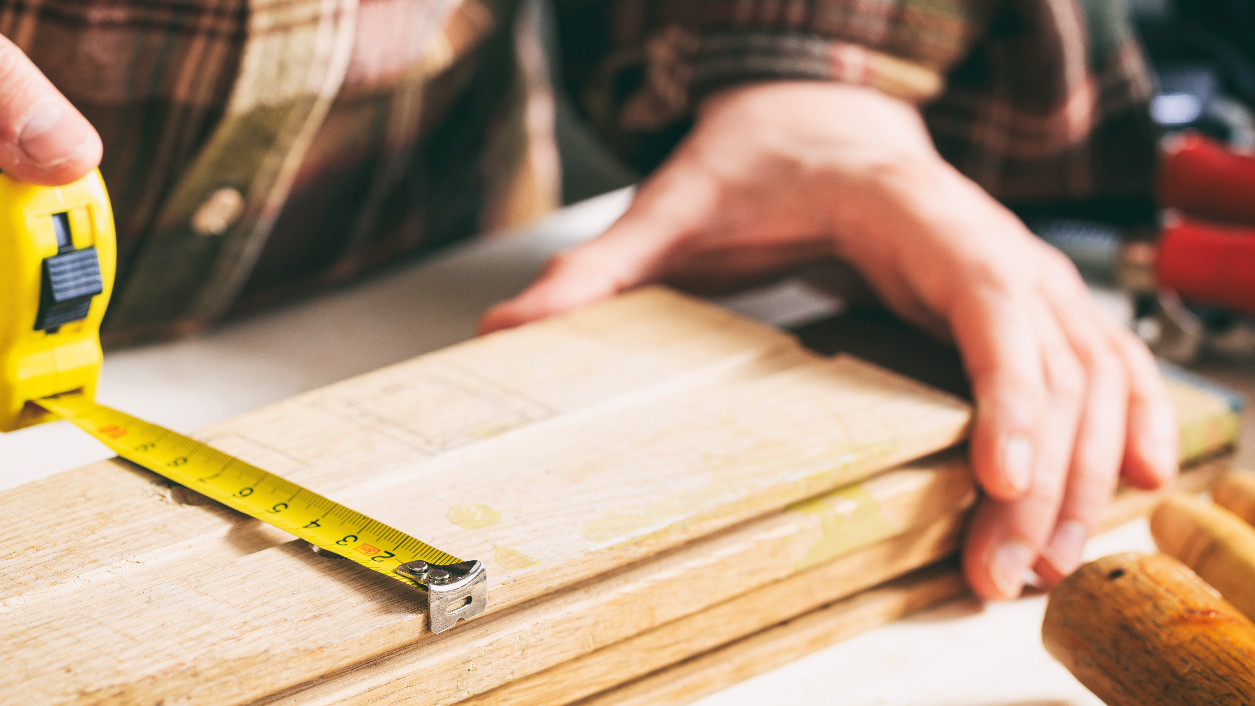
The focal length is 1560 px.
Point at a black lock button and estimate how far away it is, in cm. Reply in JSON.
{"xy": [67, 280], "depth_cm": 35.1}
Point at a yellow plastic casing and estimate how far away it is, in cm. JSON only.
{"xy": [16, 303], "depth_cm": 35.2}
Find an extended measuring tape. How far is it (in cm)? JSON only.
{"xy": [45, 340], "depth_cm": 36.8}
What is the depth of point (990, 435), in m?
0.408
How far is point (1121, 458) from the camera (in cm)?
43.7
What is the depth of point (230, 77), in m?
0.490
